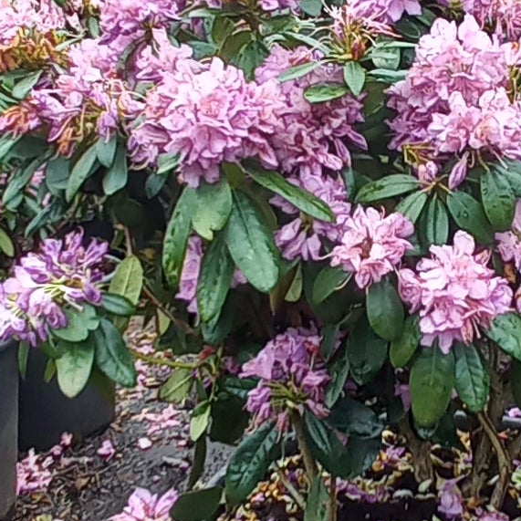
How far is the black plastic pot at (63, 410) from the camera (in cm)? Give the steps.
Edges: (41, 349), (41, 453)
Real size ≈ 30.6 cm
Size in pixels = 453 - 349 = 104 px
Focal length ≈ 1230 px
Distance from the camera = focal length · real size / size in pixels = 1230 · 30.6 / 104 = 361.9 cm
